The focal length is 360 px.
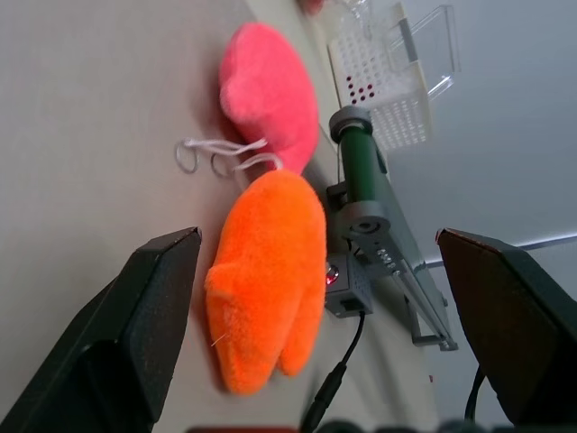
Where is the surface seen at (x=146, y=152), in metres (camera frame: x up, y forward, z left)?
(0.029, 0.158, 0.063)

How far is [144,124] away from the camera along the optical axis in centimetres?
16.1

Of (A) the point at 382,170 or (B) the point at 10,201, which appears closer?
(B) the point at 10,201

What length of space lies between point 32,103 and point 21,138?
14mm

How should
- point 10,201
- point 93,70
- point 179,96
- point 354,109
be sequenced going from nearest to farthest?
point 10,201, point 93,70, point 179,96, point 354,109

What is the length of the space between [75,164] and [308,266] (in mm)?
109

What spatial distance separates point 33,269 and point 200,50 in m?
0.171

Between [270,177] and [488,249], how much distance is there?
12.1cm

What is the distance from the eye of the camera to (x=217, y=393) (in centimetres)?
15.1

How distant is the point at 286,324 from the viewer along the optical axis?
0.525 feet

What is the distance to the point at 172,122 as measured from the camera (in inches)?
7.05

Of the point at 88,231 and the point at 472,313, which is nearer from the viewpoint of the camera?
the point at 472,313

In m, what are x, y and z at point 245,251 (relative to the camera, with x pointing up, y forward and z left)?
(-0.015, 0.156, 0.019)

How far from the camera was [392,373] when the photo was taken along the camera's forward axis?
0.468 m

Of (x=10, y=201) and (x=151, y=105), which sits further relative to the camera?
(x=151, y=105)

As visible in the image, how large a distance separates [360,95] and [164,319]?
1.879ft

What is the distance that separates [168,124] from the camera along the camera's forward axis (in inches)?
6.93

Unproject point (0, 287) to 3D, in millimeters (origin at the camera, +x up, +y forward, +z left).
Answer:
(-19, 95, 78)

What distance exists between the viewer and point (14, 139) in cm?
10.8

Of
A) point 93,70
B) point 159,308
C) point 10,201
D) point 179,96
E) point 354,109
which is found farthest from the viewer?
point 354,109

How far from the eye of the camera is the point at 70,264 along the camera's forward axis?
0.373ft

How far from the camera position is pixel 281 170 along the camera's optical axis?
0.626 ft

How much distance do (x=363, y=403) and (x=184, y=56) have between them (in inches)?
12.79
